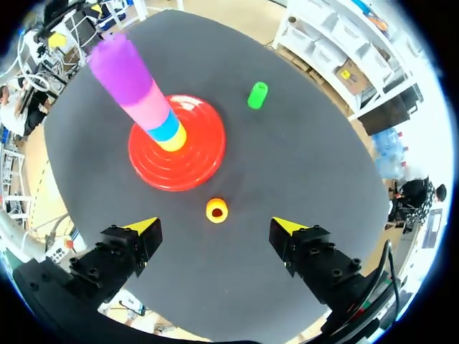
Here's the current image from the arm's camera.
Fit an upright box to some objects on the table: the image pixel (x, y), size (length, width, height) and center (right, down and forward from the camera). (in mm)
1. orange ring: [216, 211], [30, 26, 54], [-18, 54, 215] mm
2. green cylinder: [255, 100], [27, 26, 50], [50, -133, 242] mm

